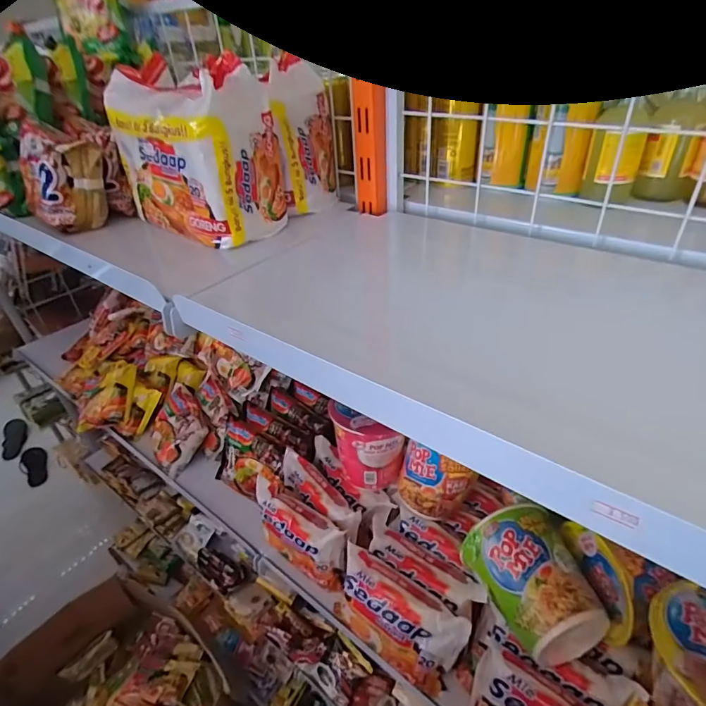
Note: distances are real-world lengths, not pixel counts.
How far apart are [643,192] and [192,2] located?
0.733 metres

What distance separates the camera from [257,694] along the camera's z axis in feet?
3.667

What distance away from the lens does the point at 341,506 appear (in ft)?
1.792

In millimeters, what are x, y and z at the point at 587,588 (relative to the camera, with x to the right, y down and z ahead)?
(208, 209, 391)

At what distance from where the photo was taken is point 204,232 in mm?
458

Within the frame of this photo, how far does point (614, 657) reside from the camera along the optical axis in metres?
0.418

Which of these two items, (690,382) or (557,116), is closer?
(557,116)

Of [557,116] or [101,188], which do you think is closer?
[557,116]

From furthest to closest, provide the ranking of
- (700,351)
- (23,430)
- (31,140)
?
(23,430), (700,351), (31,140)

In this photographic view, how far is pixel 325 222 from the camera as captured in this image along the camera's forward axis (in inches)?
21.39

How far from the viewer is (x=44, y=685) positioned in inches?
44.34

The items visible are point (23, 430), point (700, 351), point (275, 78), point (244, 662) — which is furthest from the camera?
point (23, 430)

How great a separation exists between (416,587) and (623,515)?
344 mm

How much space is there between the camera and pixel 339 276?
22.97 inches

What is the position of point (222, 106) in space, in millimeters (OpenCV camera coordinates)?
(-118, -221, 396)

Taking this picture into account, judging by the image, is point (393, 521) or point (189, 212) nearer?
point (189, 212)

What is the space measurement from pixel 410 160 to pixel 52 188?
43.0 centimetres

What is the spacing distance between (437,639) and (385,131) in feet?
1.777

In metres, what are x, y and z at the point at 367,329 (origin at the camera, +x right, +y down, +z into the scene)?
(0.021, -0.034, 0.628)

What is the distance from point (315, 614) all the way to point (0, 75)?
0.988 m

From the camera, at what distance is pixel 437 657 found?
446 mm

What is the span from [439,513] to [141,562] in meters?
1.349

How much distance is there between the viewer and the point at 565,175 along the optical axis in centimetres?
50.3
